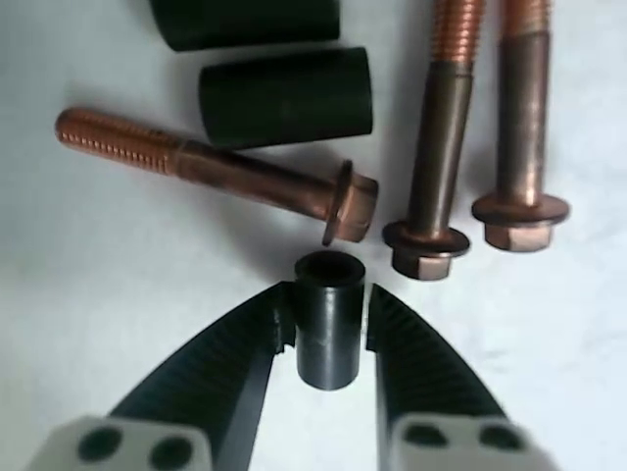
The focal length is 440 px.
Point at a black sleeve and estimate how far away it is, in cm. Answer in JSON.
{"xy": [330, 339], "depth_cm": 11.3}
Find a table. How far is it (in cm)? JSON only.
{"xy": [99, 276], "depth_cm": 12.6}
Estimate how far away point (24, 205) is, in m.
0.117
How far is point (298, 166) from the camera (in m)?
0.109
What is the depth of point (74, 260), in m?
0.124
